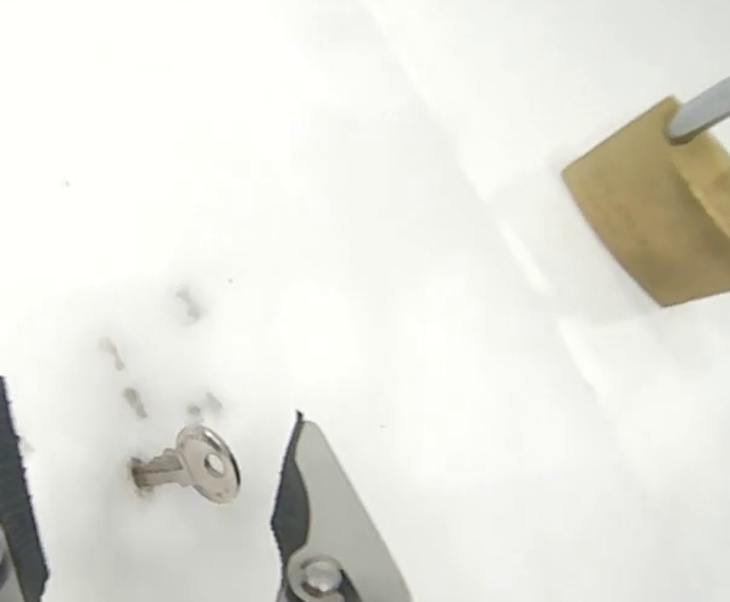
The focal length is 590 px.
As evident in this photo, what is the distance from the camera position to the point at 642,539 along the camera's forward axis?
17.0 centimetres

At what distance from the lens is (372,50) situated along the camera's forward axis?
0.580ft

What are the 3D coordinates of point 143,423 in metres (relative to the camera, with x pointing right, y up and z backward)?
(-0.055, -0.030, -0.142)

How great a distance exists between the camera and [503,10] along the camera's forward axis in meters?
0.188

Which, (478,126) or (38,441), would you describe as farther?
(478,126)

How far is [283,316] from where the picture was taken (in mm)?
157

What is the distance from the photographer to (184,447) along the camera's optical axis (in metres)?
0.130

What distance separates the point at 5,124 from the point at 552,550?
0.603 feet

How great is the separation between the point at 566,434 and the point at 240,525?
0.088 metres

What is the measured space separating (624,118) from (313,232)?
8.8 centimetres

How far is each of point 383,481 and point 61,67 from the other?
13.9cm

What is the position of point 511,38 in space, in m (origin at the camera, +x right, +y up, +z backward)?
(0.036, 0.067, -0.187)

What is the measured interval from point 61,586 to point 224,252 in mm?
99

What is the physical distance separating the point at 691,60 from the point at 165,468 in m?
0.179

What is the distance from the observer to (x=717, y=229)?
5.99 inches

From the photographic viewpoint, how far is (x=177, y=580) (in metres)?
0.135

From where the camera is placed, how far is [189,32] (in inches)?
6.51

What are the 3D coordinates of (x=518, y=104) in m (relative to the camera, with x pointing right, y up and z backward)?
(0.038, 0.050, -0.184)

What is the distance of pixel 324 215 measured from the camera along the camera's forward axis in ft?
0.541
